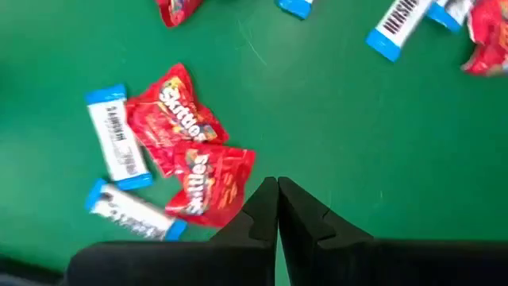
**Align with the red packet at (214, 166): left or right?**
Left, I think.

**Robot, how far forward along the gripper's pointing direction is the red packet at (214, 166) from your fingertips?**
It's 4.8 inches.

